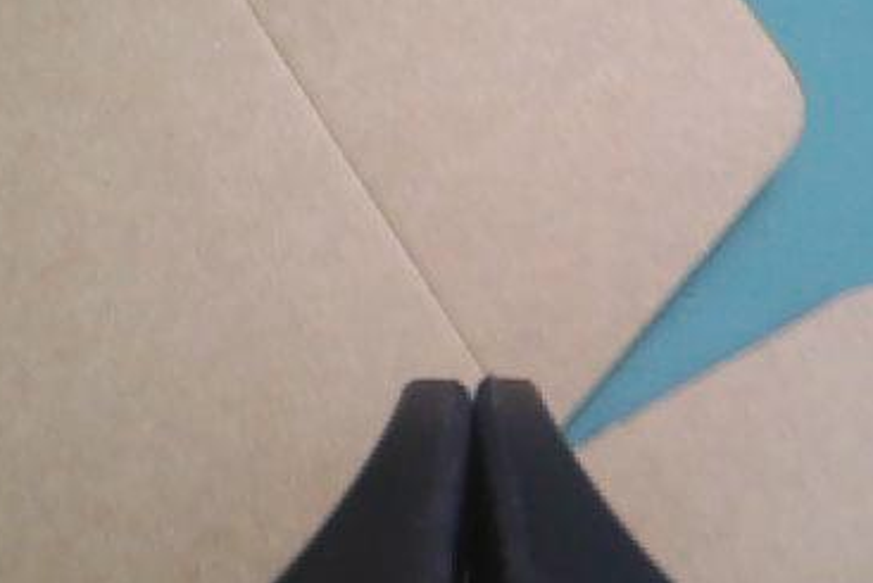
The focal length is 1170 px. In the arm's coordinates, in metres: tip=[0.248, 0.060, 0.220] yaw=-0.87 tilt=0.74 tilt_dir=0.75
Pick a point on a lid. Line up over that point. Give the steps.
Lid: pixel (55, 234)
Spot straight below the gripper: (482, 539)
Error right in the picture ≈ -0.096 m
Error up in the picture ≈ 0.063 m
Picture right, in the arm's axes = (cos(yaw), sin(yaw)) = (cos(-0.87), sin(-0.87)) = (0.645, -0.764)
Picture up, in the arm's axes = (-sin(yaw), cos(yaw)) = (0.764, 0.645)
Move = error right × picture right + error up × picture up = -0.096 × (0.645, -0.764) + 0.063 × (0.764, 0.645) = (-0.014, 0.114) m
Target = tip + move = (0.248, 0.060) + (-0.014, 0.114) = (0.234, 0.174) m
Distance to move = √((-0.014)² + 0.114²) = 0.115 m
Already lined up (within 0.02 m)? 0.115 ≥ 0.02, so no
